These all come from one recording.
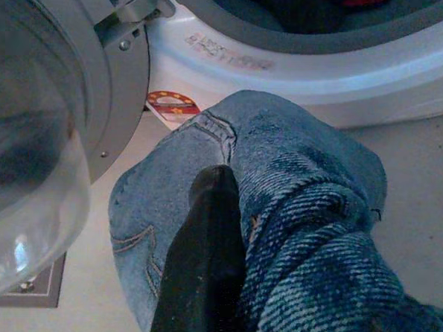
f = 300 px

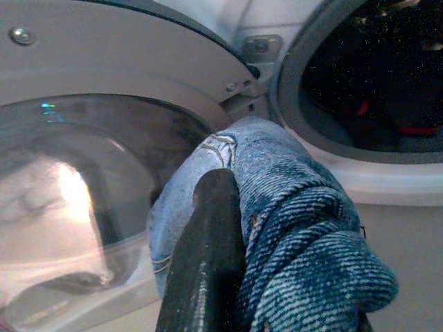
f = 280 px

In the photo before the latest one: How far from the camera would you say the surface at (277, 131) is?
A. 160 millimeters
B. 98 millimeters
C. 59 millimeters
B.
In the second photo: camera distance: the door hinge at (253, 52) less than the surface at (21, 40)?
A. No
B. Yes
A.
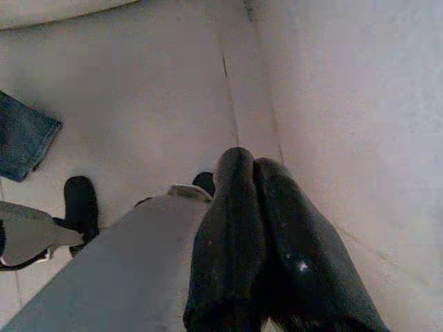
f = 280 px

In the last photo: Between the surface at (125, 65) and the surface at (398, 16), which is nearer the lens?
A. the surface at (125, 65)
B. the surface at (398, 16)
B.
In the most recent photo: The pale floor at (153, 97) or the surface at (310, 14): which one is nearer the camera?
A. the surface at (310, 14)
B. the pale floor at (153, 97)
A.
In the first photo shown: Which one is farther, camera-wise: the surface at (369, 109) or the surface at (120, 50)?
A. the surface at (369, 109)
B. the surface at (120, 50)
A.
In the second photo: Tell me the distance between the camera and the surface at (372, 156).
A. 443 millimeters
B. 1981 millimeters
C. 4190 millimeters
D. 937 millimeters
A.
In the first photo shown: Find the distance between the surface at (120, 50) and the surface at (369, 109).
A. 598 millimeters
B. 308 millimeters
B.
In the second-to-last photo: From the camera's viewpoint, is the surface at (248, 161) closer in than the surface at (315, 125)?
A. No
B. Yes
B.
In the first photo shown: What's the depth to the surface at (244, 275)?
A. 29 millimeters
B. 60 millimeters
B.
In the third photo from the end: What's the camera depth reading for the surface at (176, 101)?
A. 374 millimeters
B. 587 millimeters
A.
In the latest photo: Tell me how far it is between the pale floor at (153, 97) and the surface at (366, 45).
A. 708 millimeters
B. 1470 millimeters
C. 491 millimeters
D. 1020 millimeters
C.
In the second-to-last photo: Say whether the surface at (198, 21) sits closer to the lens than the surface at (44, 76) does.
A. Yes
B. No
B.
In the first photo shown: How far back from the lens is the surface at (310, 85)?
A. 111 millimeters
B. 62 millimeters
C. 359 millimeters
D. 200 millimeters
C.
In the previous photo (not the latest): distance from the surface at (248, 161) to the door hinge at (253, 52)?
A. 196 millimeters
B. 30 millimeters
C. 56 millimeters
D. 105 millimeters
A.
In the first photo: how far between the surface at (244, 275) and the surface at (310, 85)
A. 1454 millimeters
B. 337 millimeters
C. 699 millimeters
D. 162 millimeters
B.
